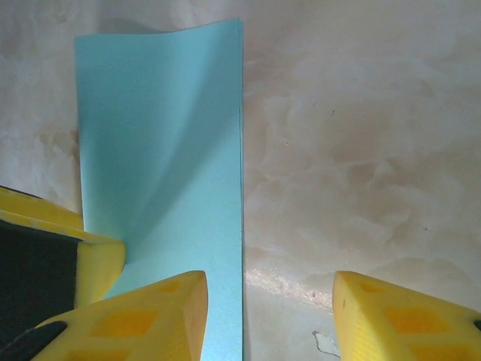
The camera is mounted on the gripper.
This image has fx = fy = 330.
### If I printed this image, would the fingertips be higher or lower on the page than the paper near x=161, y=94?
The fingertips are lower in the image.

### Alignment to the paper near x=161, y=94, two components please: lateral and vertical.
Roughly 52 mm left and 33 mm up.

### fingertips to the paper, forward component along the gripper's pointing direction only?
Approximately 88 mm.

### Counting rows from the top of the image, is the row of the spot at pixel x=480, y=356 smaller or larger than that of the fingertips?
The row number is larger for the spot at pixel x=480, y=356.

